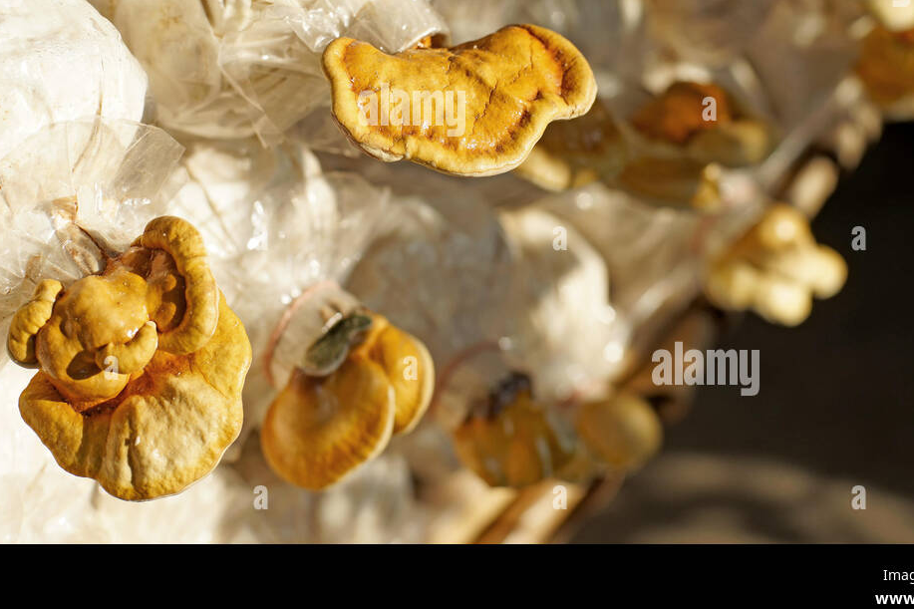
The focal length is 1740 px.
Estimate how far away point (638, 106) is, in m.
0.89
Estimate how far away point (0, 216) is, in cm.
62.3
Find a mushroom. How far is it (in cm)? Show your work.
Pixel: (135, 368)
Endpoints: (119, 497), (157, 217)
Size in pixels = √((157 − 119)² + (497 − 217)²) = 283 px
Physical size ≈ 9.8 cm
Depth = focal length × physical size ÷ size in pixels = 1740 × 9.8 ÷ 283 = 60.3 cm
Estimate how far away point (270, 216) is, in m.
0.74
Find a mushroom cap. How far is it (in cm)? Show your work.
Pixel: (467, 85)
Endpoints: (333, 106), (594, 90)
Size in pixels = √((594 − 333)² + (106 − 90)²) = 261 px
Physical size ≈ 9.4 cm
Depth = focal length × physical size ÷ size in pixels = 1740 × 9.4 ÷ 261 = 62.7 cm
